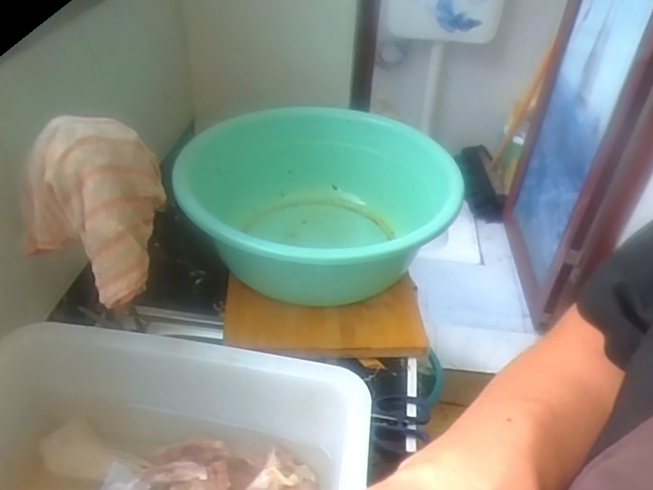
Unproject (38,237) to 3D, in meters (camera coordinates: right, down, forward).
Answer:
(-0.267, -0.007, 0.512)

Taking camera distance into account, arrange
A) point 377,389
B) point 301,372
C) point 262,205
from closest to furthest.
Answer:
point 301,372 → point 377,389 → point 262,205

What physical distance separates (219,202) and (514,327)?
130.3 cm

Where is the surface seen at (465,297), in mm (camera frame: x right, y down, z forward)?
(522, 198, 2071)

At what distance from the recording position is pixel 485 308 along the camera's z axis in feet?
6.571

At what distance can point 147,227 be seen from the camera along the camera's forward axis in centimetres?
54.6

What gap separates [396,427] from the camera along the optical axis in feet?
2.269

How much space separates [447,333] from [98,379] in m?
1.438

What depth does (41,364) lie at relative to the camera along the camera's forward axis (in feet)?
1.937

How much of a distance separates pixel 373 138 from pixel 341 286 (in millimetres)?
408

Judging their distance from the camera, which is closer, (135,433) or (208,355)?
(208,355)

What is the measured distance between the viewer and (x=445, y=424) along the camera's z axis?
67.90 inches

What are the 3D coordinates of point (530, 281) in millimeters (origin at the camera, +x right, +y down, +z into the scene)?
(719, 129, 1946)

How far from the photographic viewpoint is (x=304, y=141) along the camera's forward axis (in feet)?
3.569

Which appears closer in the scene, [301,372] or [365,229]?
[301,372]

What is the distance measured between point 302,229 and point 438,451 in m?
0.830

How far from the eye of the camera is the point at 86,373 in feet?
1.949

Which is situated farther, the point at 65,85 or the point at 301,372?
the point at 65,85

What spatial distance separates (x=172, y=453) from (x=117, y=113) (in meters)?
1.046

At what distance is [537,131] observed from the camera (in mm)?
1900

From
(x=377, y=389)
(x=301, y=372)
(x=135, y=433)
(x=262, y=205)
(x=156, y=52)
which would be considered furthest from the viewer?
(x=156, y=52)

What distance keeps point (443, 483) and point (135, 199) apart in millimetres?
416

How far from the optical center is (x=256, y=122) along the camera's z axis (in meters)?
1.044
